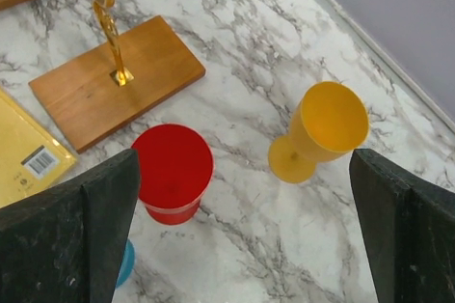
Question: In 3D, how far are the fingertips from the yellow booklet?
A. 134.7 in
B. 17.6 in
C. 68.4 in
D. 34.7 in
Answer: B

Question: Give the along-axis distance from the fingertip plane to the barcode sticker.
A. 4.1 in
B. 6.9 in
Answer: B

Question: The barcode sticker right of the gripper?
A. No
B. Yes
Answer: A

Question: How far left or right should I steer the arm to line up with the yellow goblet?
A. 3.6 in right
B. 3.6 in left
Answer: A

